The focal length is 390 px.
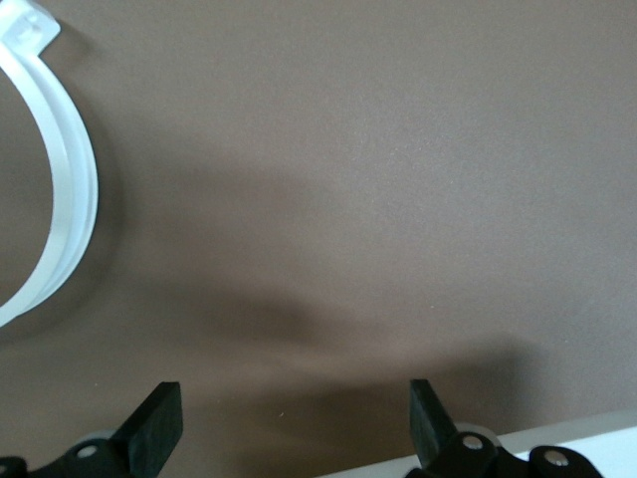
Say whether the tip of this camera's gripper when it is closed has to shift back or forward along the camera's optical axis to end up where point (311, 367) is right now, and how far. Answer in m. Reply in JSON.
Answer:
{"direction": "forward", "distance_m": 0.051}

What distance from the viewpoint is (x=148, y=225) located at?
19.2cm

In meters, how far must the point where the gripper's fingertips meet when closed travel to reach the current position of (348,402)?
0.07

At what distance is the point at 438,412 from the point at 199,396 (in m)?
0.14

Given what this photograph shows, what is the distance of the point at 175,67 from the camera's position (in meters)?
0.18

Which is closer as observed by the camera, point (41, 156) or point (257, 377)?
point (41, 156)

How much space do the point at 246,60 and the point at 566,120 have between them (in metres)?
0.17

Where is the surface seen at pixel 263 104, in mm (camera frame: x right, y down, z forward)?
(-28, -67, 185)

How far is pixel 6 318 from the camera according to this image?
0.17m

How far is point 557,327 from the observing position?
0.738 feet

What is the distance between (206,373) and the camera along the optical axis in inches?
8.29

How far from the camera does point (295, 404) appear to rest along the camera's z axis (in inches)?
8.63

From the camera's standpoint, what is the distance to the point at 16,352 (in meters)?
0.20

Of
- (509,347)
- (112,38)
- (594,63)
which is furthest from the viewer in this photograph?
(509,347)

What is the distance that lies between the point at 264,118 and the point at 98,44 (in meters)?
0.08

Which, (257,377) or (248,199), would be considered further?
(257,377)

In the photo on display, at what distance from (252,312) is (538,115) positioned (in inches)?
7.16

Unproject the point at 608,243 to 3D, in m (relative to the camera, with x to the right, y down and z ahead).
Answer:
(0.163, 0.000, 0.217)

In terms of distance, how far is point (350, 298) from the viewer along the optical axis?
209 mm

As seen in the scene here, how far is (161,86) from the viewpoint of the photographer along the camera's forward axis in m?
0.18

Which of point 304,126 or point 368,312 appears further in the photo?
point 368,312

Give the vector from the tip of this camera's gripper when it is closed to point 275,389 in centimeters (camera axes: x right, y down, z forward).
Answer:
(-1.6, 2.0, 5.2)

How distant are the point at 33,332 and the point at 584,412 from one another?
0.32 metres

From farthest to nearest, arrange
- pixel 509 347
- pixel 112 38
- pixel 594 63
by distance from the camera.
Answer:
1. pixel 509 347
2. pixel 594 63
3. pixel 112 38

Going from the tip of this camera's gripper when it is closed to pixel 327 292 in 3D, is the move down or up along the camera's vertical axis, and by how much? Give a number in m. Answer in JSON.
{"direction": "up", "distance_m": 0.036}

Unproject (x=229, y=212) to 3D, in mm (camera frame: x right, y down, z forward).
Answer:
(-46, -15, 194)

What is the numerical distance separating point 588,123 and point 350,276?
149mm
